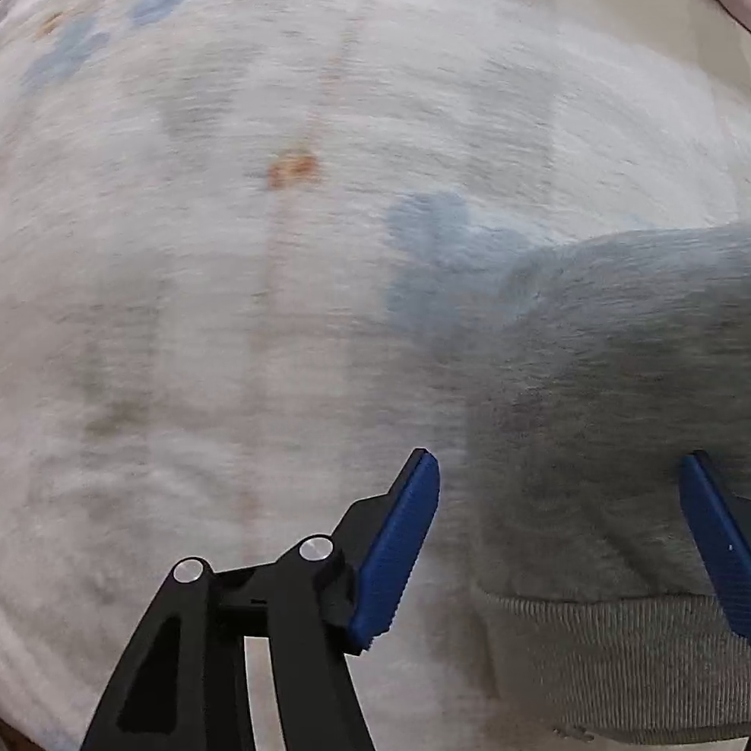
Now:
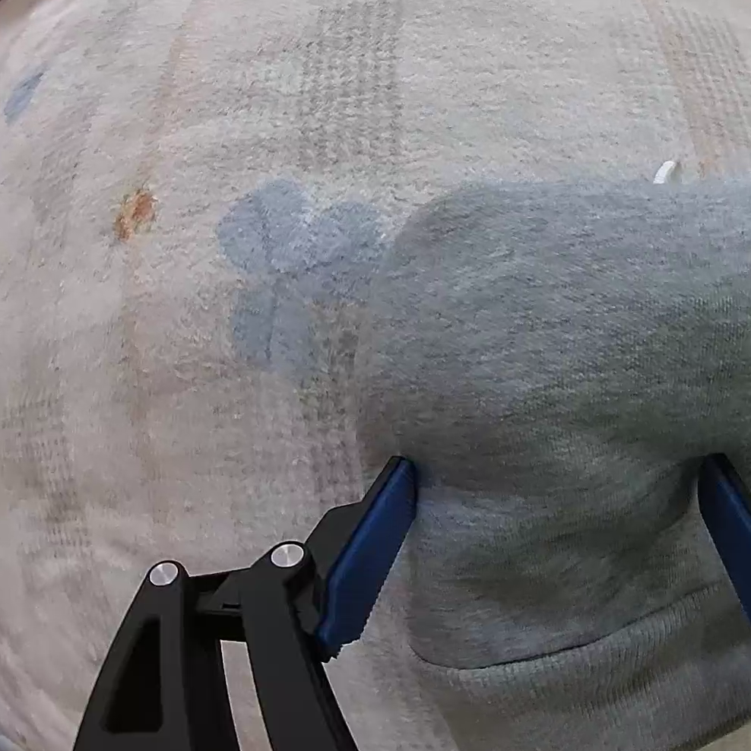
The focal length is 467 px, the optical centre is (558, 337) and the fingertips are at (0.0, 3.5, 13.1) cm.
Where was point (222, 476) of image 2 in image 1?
[340, 423]
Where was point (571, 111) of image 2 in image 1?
[666, 206]
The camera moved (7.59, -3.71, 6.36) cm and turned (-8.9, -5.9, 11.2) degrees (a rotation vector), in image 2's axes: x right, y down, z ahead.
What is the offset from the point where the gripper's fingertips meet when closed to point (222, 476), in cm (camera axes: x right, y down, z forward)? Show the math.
Same point in image 1: (340, 423)
Lens distortion: too large to triangulate
Depth ≈ 16.1 cm
Right of the camera ≈ -15.0 cm
Down from the camera ≈ 6.2 cm
From the fingertips = (right, down, depth) − fingertips = (-15.0, 6.2, 16.1) − (0.0, 3.5, 13.1) = (-15.0, 2.7, 3.0) cm
If I closed now, would that point be between the fingertips? no
